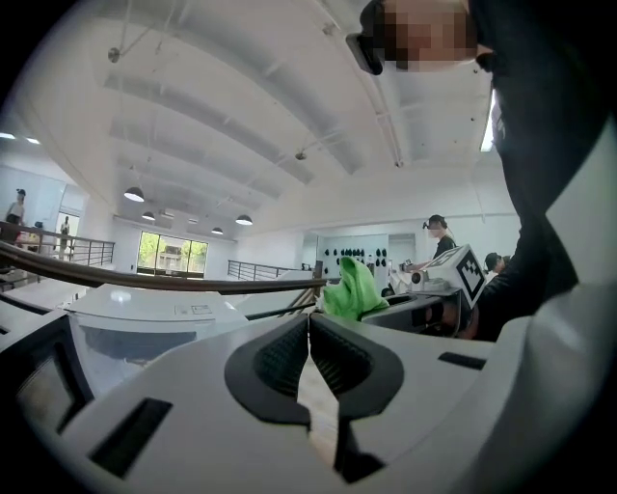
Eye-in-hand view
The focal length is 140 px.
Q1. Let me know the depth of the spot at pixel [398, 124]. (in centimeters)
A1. About 177.7 cm from the camera.

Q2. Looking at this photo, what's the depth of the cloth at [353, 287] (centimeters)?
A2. 15.3 cm.

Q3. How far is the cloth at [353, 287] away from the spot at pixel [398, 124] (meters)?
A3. I'd say 2.985 m.

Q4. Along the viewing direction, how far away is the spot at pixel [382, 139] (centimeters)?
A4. Estimated at 218.5 cm.

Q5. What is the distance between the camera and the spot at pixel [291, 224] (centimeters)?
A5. That's 444.2 cm.

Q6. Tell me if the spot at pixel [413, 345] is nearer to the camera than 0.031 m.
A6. no

